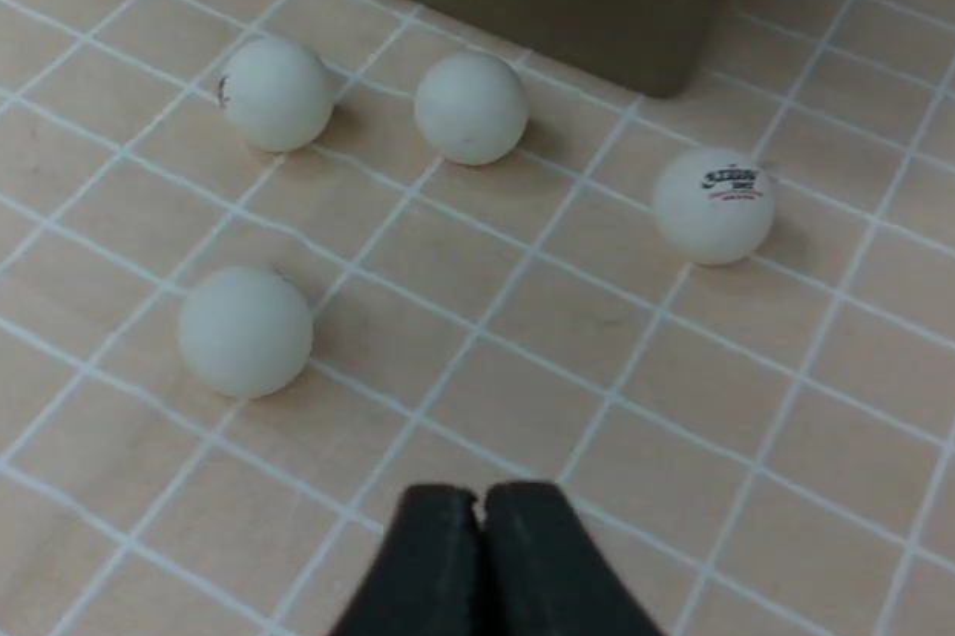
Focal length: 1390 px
Is the pixel column number of the matte white plastic ball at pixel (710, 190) lower than that of the image's centre column?
no
Is it true that the matte white plastic ball is anywhere but the left half of the image?
yes
